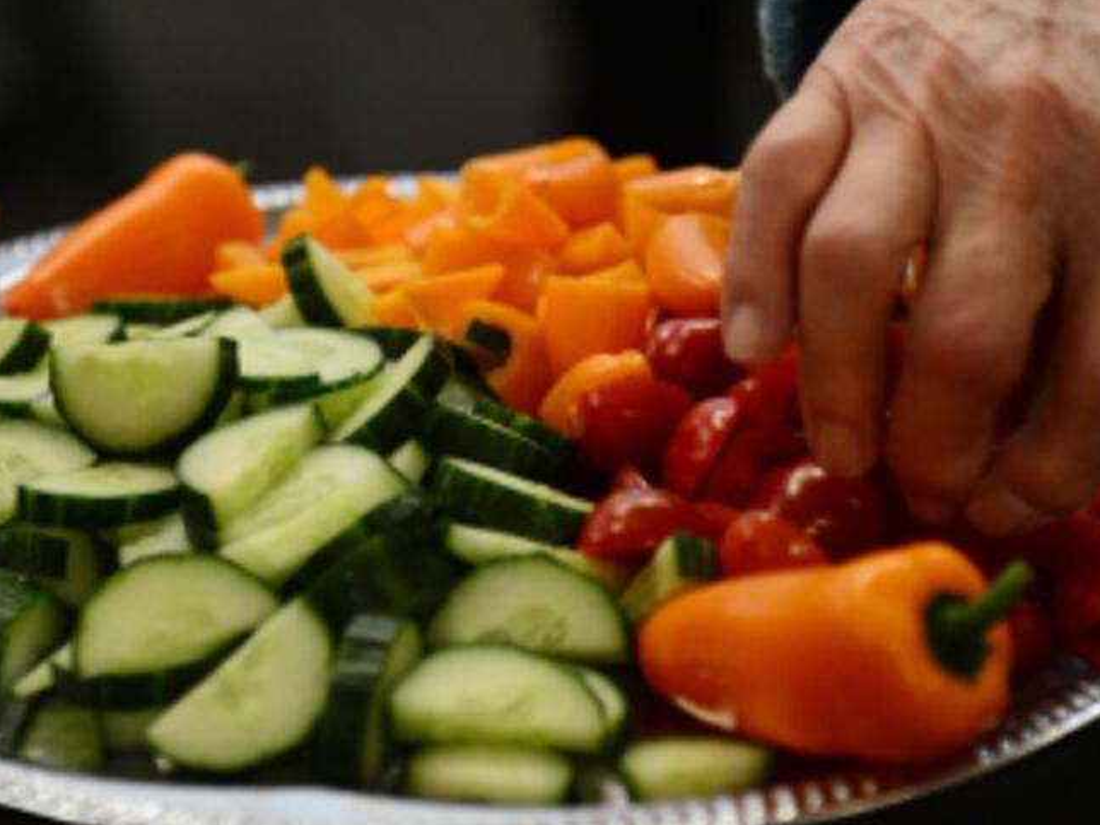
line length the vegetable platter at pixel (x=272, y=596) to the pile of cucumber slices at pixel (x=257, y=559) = 12 mm
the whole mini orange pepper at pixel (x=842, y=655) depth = 611 mm
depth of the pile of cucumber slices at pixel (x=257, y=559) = 672 mm
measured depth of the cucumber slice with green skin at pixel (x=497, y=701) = 625 mm
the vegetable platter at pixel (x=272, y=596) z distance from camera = 664 mm
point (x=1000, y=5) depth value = 619 mm
